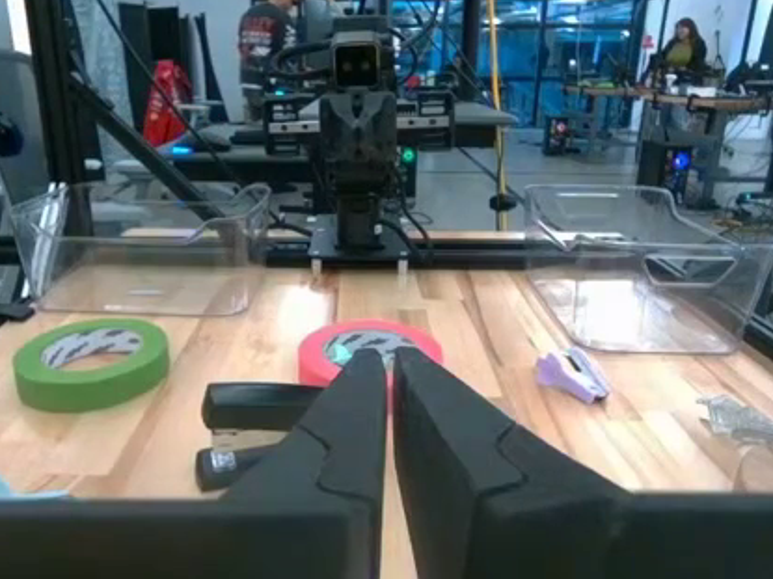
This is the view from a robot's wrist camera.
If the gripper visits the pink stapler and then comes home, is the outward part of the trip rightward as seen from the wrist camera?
yes
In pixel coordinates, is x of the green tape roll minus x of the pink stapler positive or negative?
negative
